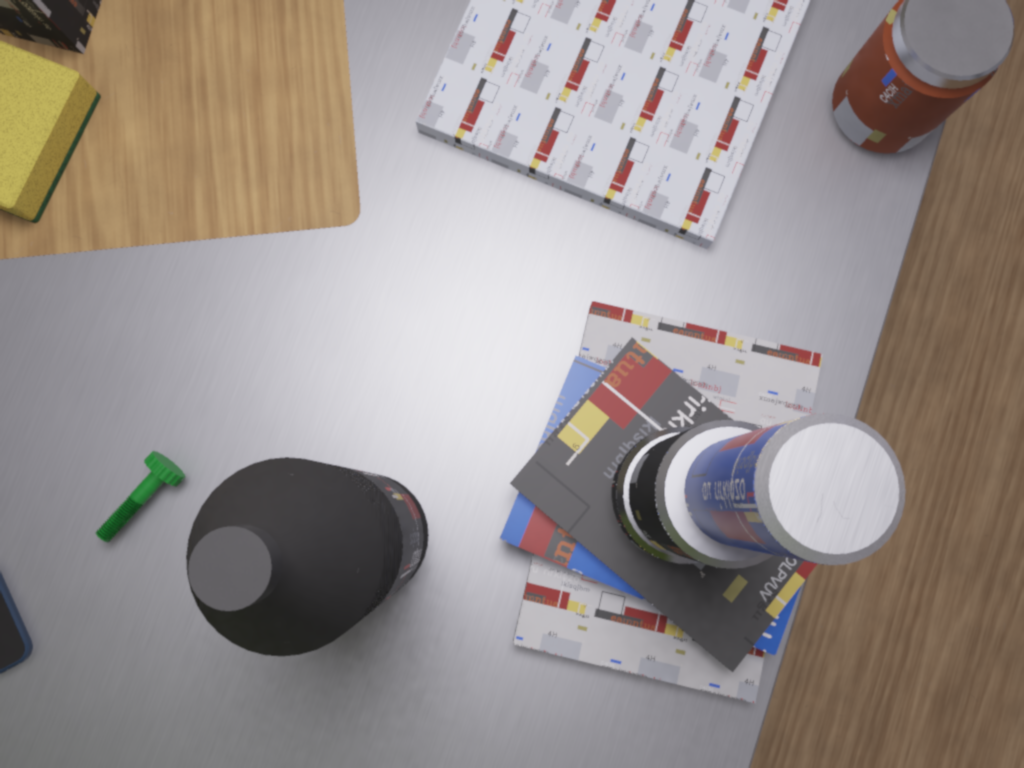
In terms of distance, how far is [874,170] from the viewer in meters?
0.67

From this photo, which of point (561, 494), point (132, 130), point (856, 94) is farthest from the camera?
point (132, 130)

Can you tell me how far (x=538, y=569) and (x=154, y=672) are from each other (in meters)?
0.28

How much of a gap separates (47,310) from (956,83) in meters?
0.64

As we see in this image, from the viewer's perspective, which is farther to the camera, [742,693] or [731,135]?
[731,135]

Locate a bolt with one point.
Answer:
(142, 493)

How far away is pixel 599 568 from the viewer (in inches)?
23.13

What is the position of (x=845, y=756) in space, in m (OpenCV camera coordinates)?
(0.456, 0.509, 1.213)

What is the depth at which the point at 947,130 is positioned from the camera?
1.33 meters

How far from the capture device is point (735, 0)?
2.164 ft

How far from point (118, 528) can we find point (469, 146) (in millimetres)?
366

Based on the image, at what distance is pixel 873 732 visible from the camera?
1217 mm

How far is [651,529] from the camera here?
1.607ft

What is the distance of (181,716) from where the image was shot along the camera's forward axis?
0.61 metres

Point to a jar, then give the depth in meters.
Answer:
(920, 69), 0.557 meters

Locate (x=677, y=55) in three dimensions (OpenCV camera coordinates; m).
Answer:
(0.122, -0.242, 0.654)

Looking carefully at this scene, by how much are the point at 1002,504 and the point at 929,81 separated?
0.90m

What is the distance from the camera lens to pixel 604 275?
65.4cm
